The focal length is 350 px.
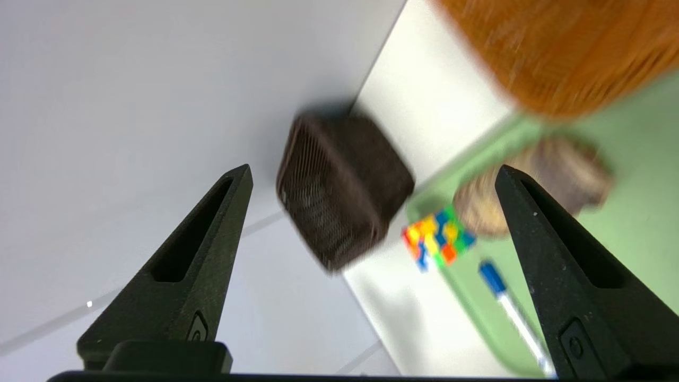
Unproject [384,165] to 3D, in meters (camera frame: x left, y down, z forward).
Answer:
(-0.055, -0.036, 0.445)

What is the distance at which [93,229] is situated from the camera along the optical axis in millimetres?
443

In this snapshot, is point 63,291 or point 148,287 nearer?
point 148,287

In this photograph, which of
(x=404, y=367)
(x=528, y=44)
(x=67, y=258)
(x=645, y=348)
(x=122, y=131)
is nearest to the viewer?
(x=645, y=348)

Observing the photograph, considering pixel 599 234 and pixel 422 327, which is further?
pixel 422 327

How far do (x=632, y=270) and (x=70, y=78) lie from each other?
0.454m

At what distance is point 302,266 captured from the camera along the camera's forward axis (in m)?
0.859

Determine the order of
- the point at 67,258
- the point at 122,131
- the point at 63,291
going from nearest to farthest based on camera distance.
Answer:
the point at 122,131 < the point at 67,258 < the point at 63,291

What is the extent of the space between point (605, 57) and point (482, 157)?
17.7 centimetres

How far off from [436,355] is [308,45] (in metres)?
0.553

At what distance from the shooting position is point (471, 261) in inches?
17.14

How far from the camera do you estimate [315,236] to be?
66.2 centimetres

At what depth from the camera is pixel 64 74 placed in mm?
239

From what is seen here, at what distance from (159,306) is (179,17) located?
0.805ft

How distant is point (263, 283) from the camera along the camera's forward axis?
81.4 centimetres

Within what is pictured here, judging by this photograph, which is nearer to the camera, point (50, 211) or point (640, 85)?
point (640, 85)

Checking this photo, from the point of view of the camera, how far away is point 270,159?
0.553 metres

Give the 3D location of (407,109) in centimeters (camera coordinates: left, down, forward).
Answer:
(-8.2, -10.6, 43.1)

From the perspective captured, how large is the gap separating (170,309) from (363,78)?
447 mm

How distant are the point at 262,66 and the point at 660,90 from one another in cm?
31.4

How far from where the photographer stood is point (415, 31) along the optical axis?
37.4 centimetres

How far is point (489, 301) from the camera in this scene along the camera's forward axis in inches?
17.15

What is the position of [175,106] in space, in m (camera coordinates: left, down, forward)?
(0.158, -0.083, 0.326)
